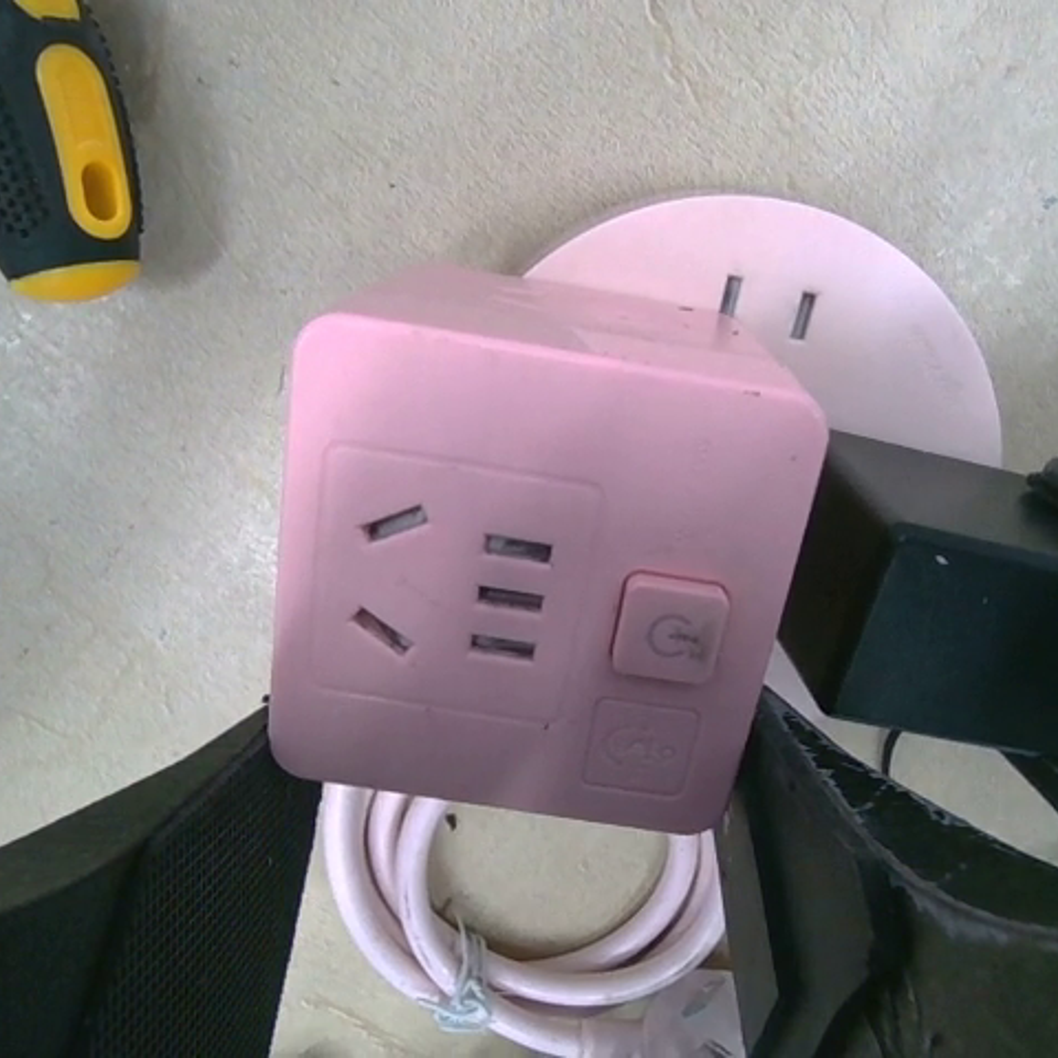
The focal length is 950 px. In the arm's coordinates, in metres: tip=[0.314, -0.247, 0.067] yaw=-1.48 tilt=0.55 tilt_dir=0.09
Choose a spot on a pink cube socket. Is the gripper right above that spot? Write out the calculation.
Pink cube socket: pixel (549, 574)
Going straight down, the gripper lands at: (530, 692)
Offset right in the picture ≈ 0.004 m
Offset up in the picture ≈ 0.032 m
Picture right, in the arm's axes = (cos(yaw), sin(yaw)) = (cos(-1.48), sin(-1.48)) = (0.091, -0.996)
Picture up, in the arm's axes = (-sin(yaw), cos(yaw)) = (0.996, 0.091)
Move = offset right × picture right + offset up × picture up = 0.004 × (0.091, -0.996) + 0.032 × (0.996, 0.091) = (0.032, -0.001) m
Goal = tip + move = (0.314, -0.247) + (0.032, -0.001) = (0.346, -0.248) m
Distance to move = √(0.032² + (-0.001)²) = 0.032 m
Lined up (within 0.02 m)? 0.032 ≥ 0.02, so no
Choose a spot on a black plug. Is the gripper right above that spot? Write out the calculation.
Black plug: pixel (1008, 631)
Going straight down, the gripper lands at: (530, 692)
Offset right in the picture ≈ 0.064 m
Offset up in the picture ≈ 0.019 m
Picture right, in the arm's axes = (cos(yaw), sin(yaw)) = (cos(-1.48), sin(-1.48)) = (0.091, -0.996)
Picture up, in the arm's axes = (-sin(yaw), cos(yaw)) = (0.996, 0.091)
Move = offset right × picture right + offset up × picture up = 0.064 × (0.091, -0.996) + 0.019 × (0.996, 0.091) = (0.025, -0.062) m
Goal = tip + move = (0.314, -0.247) + (0.025, -0.062) = (0.339, -0.309) m
Distance to move = √(0.025² + (-0.062)²) = 0.067 m
Lined up (within 0.02 m)? 0.067 ≥ 0.02, so no
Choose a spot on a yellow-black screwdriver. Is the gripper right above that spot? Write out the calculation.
Yellow-black screwdriver: pixel (40, 133)
Going straight down, the gripper lands at: (530, 692)
Offset right in the picture ≈ -0.075 m
Offset up in the picture ≈ 0.083 m
Picture right, in the arm's axes = (cos(yaw), sin(yaw)) = (cos(-1.48), sin(-1.48)) = (0.091, -0.996)
Picture up, in the arm's axes = (-sin(yaw), cos(yaw)) = (0.996, 0.091)
Move = offset right × picture right + offset up × picture up = -0.075 × (0.091, -0.996) + 0.083 × (0.996, 0.091) = (0.076, 0.082) m
Goal = tip + move = (0.314, -0.247) + (0.076, 0.082) = (0.390, -0.165) m
Distance to move = √(0.076² + 0.082²) = 0.112 m
Lined up (within 0.02 m)? 0.112 ≥ 0.02, so no
